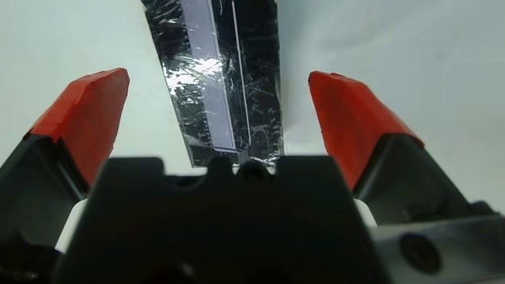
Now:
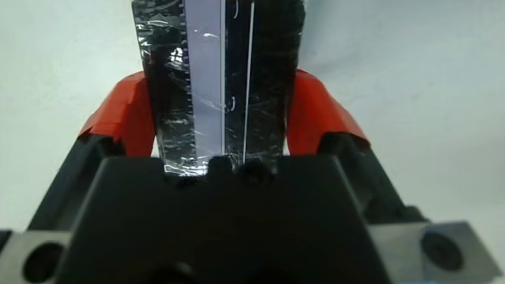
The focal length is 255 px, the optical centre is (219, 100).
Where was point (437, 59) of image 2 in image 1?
[460, 11]
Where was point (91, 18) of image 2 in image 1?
[136, 28]
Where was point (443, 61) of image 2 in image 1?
[467, 12]
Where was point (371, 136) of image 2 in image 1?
[404, 98]
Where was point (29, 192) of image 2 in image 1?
hidden
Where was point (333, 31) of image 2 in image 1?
[343, 2]
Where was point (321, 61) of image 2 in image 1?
[337, 32]
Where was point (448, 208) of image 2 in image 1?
out of view
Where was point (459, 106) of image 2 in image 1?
[496, 56]
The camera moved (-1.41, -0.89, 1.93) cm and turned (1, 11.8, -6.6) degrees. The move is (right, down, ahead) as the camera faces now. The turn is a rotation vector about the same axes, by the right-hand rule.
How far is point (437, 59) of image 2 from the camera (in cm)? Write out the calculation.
Match in image 1: (460, 11)
Lens distortion: too large to triangulate
Depth: about 12.6 cm
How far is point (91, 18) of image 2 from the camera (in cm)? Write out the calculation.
Match in image 1: (136, 28)
Lens distortion: small
With the camera's turn undone = (136, 28) rotated by (-1, -11.8, 6.6) degrees = (83, 13)
Shift in x = 83 - 91 = -8 px, too small to triangulate
Depth: about 12.1 cm
